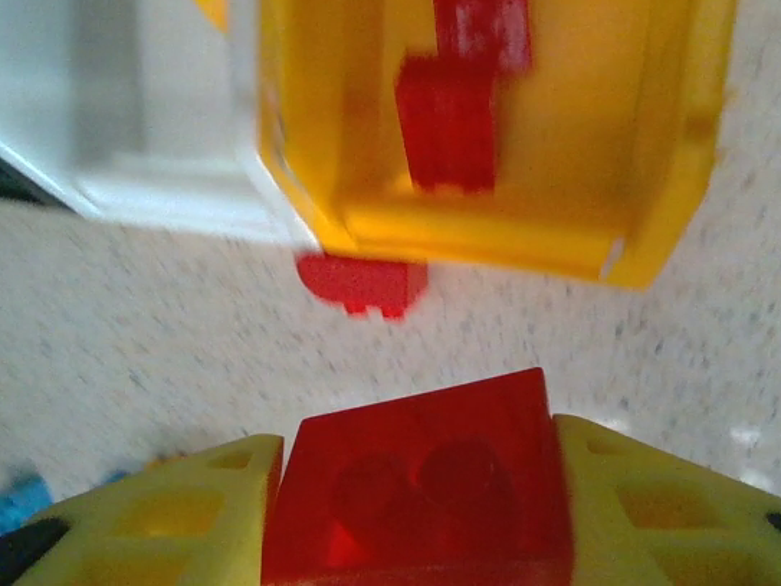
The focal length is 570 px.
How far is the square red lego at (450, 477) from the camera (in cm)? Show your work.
Physical span ≈ 3.7 cm
Edge pixels: (284, 477), (563, 477)
Apparent span = 563 − 284 = 279 px
Distance from the camera = focal length × physical span ÷ apparent span = 570 × 3.7 ÷ 279 = 7.6 cm
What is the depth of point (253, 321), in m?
0.28
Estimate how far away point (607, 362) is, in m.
0.23
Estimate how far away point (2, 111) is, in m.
0.20
